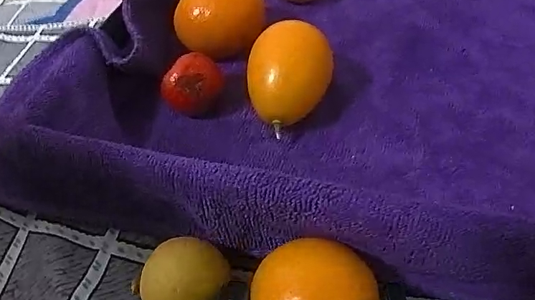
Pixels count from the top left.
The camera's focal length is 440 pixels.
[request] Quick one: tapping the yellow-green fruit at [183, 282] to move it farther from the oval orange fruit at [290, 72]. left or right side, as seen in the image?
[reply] Right
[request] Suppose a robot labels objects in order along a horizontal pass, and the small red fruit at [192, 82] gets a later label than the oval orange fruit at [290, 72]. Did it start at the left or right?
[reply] Right
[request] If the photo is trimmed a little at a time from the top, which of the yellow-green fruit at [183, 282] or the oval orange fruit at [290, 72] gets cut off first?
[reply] The oval orange fruit
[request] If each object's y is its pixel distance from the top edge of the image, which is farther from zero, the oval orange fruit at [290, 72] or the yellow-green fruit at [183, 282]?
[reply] The yellow-green fruit
